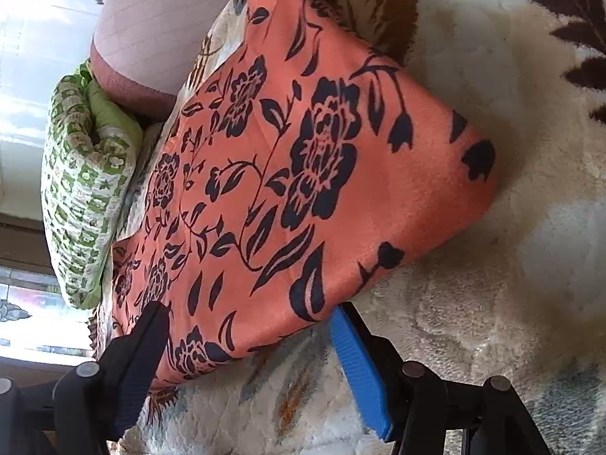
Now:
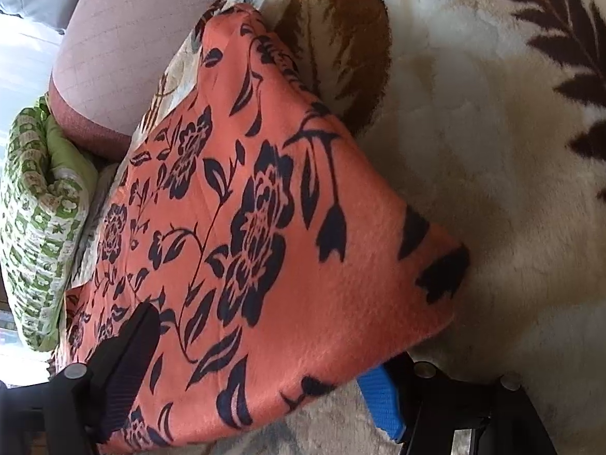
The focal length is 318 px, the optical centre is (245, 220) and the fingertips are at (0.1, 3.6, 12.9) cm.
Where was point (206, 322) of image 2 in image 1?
[269, 233]
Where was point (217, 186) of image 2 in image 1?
[274, 121]
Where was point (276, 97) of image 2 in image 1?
[338, 42]
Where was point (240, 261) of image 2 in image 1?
[303, 177]
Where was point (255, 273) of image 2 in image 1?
[325, 178]
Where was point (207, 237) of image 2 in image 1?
[267, 164]
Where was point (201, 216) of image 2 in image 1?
[260, 148]
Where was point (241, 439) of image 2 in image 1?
[292, 352]
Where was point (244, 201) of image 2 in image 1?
[302, 130]
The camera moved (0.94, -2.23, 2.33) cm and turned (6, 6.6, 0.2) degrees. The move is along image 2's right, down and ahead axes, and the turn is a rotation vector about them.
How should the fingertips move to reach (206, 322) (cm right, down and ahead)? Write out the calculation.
In image 1: (269, 233)
Lens distortion: too large to triangulate
Depth by eye ≈ 14.0 cm
Right of the camera ≈ -1.8 cm
Down from the camera ≈ 4.7 cm
From the fingertips = (right, down, depth) - fingertips = (-1.8, 4.7, 14.0) - (0.1, 3.6, 12.9) = (-1.9, 1.1, 1.1) cm
If I closed now, would that point be between the fingertips? maybe
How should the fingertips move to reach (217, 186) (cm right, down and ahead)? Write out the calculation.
In image 1: (274, 121)
Lens distortion: too large to triangulate
Depth by eye ≈ 17.1 cm
Right of the camera = (x - centre x) · depth / focal length = (217 - 245) · 17.1 / 318 = -1.5 cm
Down from the camera = (y - centre y) · depth / focal length = (186 - 220) · 17.1 / 318 = -1.8 cm
From the fingertips = (right, down, depth) - fingertips = (-1.5, -1.8, 17.1) - (0.1, 3.6, 12.9) = (-1.6, -5.4, 4.2) cm
If I closed now, would that point be between the fingertips? no
